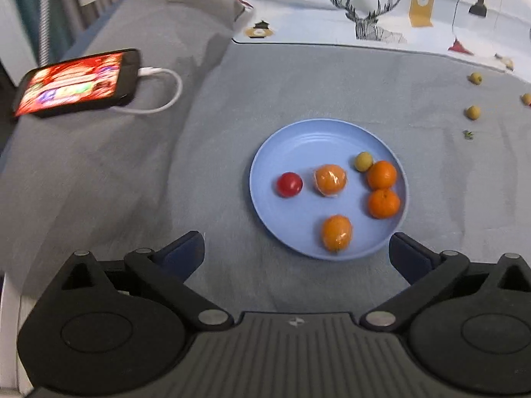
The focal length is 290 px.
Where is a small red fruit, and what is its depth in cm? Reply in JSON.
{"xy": [289, 183], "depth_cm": 33.7}
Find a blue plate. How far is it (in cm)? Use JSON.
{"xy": [306, 136], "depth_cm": 39.4}
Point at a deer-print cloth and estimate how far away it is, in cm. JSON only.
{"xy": [383, 5], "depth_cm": 57.5}
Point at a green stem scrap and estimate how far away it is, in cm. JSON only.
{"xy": [468, 135], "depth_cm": 43.1}
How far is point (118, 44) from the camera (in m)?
0.261
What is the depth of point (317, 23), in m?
0.577
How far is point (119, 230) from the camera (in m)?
0.206
